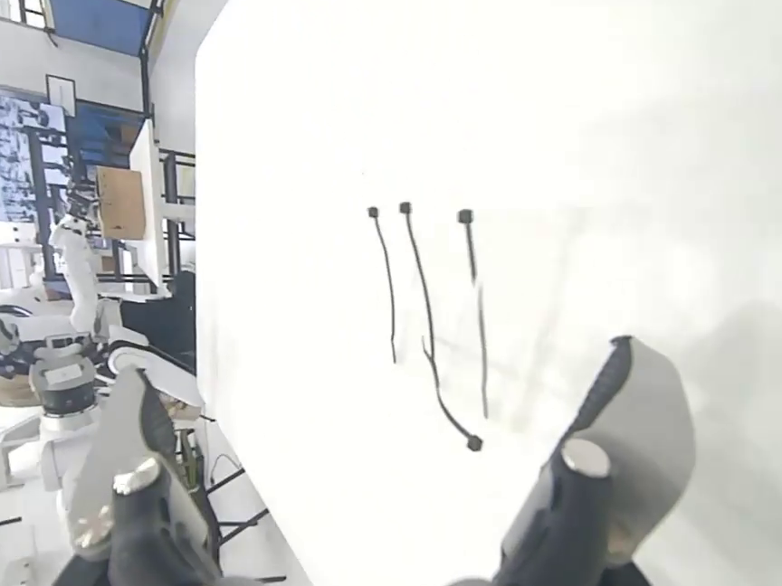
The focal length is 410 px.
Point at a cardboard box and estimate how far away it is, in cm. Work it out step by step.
Pixel: (119, 187)
Endpoints: (120, 168), (120, 238)
Apparent size = 238 − 168 = 70 px
True size ≈ 28.0 cm
Distance from the camera = focal length × true size / apparent size = 410 × 28.0 / 70 = 164.0 cm
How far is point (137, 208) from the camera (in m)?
1.710
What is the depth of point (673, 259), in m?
0.134
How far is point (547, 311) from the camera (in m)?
0.172
